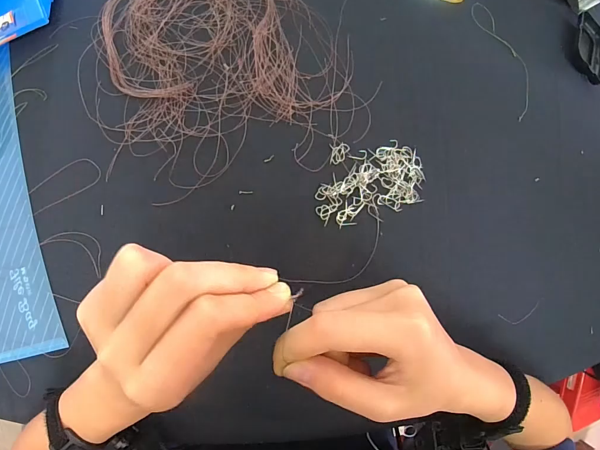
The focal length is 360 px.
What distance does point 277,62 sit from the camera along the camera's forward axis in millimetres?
265

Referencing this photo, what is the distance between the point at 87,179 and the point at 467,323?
1.100ft

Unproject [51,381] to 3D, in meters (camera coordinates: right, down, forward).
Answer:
(-0.209, 0.136, 0.236)

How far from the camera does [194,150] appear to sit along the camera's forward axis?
254 mm

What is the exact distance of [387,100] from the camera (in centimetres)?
27.4

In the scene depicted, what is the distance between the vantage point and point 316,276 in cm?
26.5

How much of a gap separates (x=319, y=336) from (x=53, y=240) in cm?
23.1

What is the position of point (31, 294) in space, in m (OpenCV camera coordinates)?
(-0.224, 0.057, 0.238)

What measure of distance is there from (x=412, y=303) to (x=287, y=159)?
0.145m

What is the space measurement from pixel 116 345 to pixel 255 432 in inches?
7.23

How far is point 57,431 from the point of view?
0.571ft

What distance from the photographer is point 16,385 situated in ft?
0.753

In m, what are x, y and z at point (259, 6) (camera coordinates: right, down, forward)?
(-0.025, -0.189, 0.269)

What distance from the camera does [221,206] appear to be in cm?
25.9

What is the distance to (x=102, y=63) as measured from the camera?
253 mm

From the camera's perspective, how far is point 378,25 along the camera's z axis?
0.910ft
